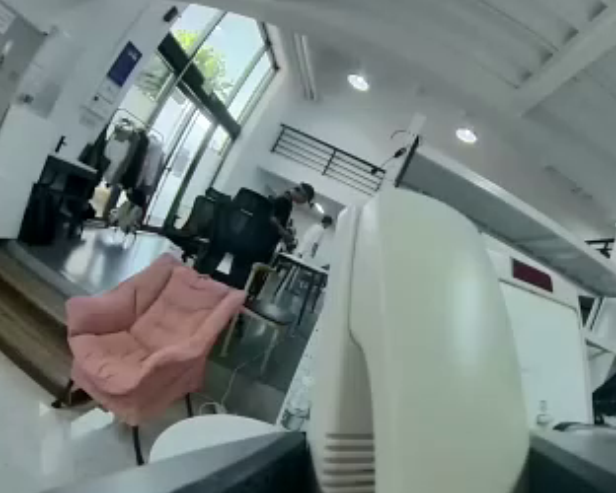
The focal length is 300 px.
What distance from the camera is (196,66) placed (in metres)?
4.67

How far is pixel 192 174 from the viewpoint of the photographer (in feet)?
20.18

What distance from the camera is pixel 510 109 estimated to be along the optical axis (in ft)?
5.34

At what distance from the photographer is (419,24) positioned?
167.9 cm

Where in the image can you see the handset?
[423,470]

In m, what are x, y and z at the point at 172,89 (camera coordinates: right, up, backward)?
(-2.170, 2.391, -4.456)

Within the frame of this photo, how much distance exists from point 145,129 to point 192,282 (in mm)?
3343

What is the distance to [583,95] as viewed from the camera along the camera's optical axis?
125.2cm

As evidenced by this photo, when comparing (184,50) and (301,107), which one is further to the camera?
(301,107)

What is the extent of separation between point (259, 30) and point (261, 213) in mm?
5369

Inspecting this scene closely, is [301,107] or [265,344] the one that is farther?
[301,107]

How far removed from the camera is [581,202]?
543.3cm

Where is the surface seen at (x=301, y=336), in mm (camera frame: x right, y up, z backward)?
(-99, -960, -3163)

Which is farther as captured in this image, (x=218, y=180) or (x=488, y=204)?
(x=218, y=180)

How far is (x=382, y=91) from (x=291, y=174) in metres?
3.19

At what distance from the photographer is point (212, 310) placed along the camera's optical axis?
5.544 feet

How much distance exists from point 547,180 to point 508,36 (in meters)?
6.58

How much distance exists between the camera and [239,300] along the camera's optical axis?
168.3 centimetres
